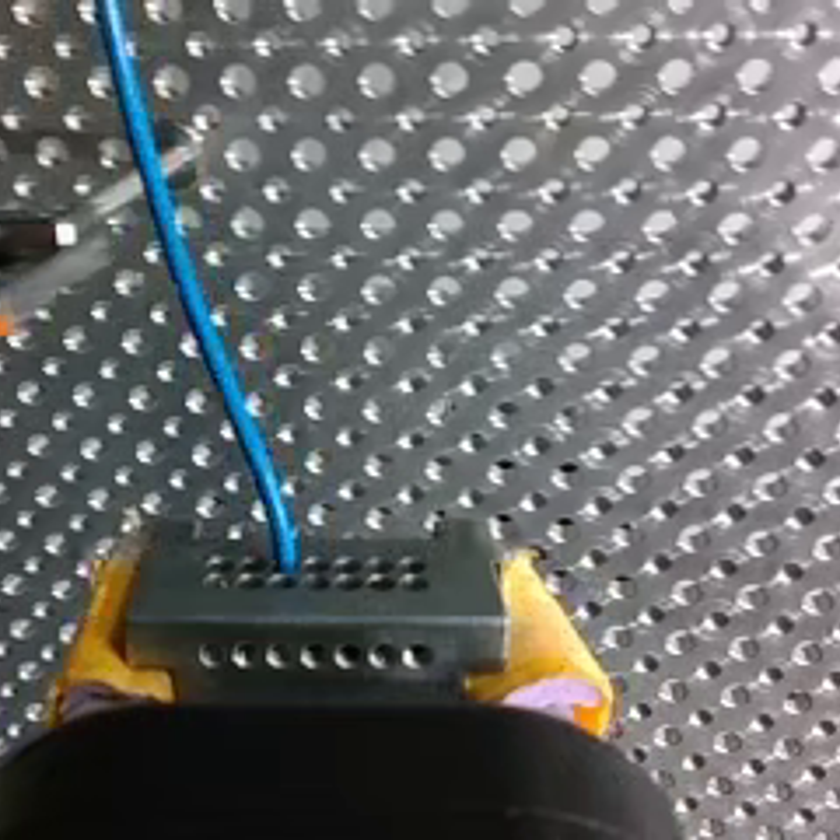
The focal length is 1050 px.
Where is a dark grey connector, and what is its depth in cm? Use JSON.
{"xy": [316, 596], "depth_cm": 11.5}
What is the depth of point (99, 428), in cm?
36.3
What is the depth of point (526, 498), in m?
0.344
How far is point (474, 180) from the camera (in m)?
0.303
